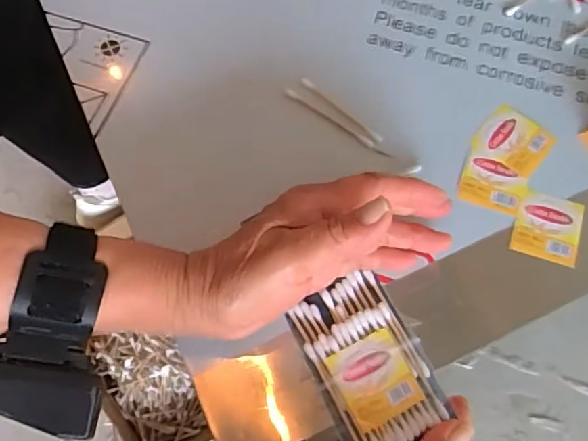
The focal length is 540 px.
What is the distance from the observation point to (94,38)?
1.275 ft

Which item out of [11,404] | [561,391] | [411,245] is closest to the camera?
[11,404]

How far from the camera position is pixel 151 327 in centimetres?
26.2

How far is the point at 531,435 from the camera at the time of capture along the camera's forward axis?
72.0cm

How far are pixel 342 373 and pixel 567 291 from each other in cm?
14.5

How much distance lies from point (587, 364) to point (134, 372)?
613 mm

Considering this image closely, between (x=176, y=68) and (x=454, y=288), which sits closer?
(x=454, y=288)

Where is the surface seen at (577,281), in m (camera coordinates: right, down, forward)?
(0.170, 0.036, 0.325)

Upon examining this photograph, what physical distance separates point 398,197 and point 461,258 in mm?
74

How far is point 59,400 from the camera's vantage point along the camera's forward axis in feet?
0.809

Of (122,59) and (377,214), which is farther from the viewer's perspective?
(122,59)

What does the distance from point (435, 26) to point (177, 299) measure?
0.273 meters

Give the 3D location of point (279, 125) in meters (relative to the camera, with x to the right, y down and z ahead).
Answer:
(-0.010, -0.066, 0.374)

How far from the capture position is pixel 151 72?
0.383 meters

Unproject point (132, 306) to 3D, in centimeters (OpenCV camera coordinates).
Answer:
(-7.6, 4.0, 25.3)

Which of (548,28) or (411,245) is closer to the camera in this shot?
(411,245)

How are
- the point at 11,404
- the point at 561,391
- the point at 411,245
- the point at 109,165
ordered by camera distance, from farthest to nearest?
1. the point at 561,391
2. the point at 109,165
3. the point at 411,245
4. the point at 11,404

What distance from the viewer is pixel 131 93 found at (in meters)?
0.374

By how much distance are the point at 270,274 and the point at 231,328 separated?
0.039 m

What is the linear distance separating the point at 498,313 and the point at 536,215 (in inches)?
2.68

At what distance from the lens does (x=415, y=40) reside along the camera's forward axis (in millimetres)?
387

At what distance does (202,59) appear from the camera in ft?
1.281

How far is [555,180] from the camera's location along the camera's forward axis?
347 millimetres
